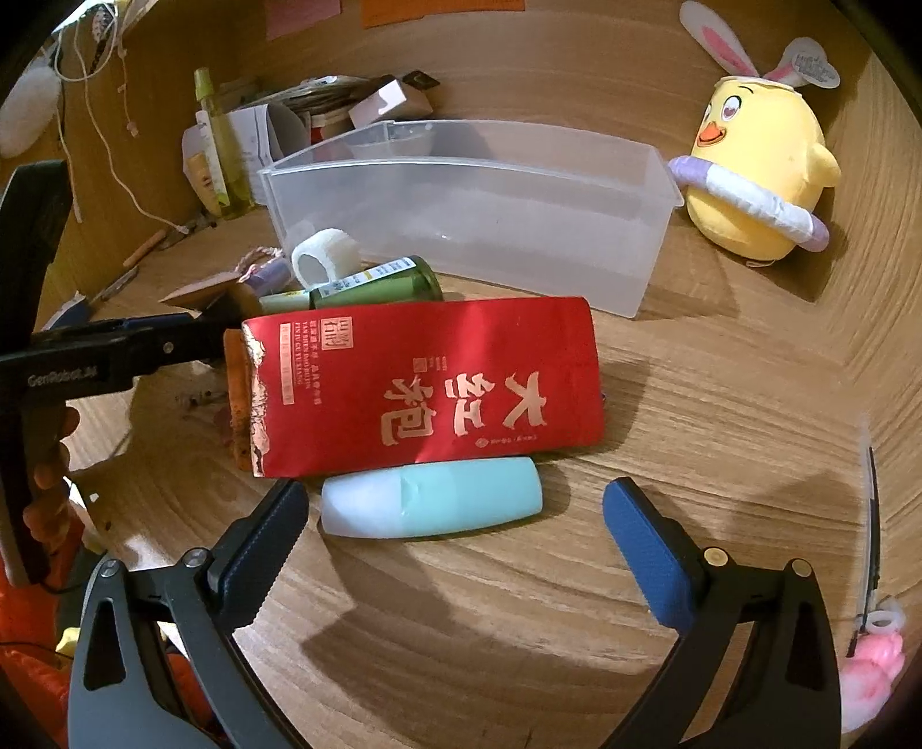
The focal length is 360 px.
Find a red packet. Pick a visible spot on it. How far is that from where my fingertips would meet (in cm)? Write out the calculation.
Where the fingertips would meet: pixel (457, 480), depth ≈ 12.9 cm
Red packet: pixel (376, 386), depth ≈ 10.9 cm
Forward = object depth − fingertip depth = 10.9 − 12.9 = -2.0 cm
Right of the fingertips ≈ -2.5 cm
Down from the fingertips ≈ -3.5 cm
Total distance = √(forward² + right² + down²) = √((-2.0)² + (-2.5)² + (-3.5)²) = 4.7 cm
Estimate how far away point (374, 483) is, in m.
0.107
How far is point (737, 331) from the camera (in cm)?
16.8
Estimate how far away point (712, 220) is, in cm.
20.7
